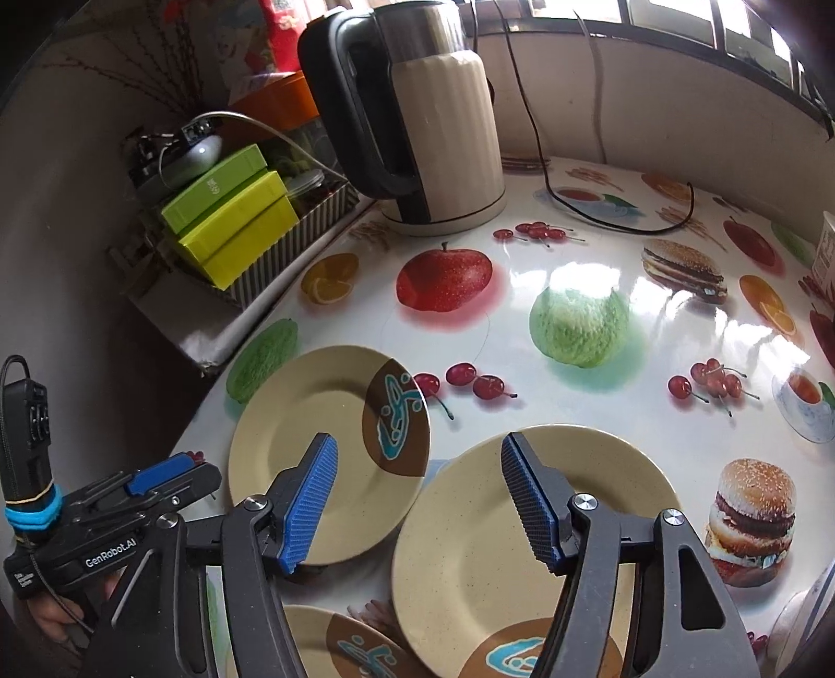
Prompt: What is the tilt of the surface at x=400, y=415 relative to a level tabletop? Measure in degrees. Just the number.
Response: 19

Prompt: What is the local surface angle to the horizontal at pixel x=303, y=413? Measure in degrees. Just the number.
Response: 4

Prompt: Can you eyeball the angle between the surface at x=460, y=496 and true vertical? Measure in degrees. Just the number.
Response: 70

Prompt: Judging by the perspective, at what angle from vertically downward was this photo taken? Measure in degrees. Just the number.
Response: 41

